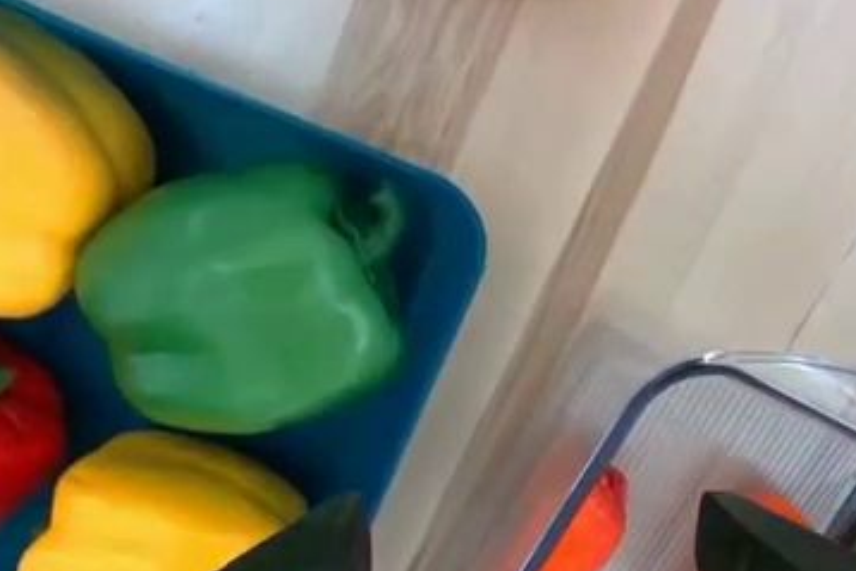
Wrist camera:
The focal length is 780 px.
Prompt: After spinning the image a full circle, would the green pepper at (242, 295) lie left or right of centre?
Response: left

Prompt: Which half of the photo would a careless crop have to discard to lose the green pepper at (242, 295), right or left?
Response: left

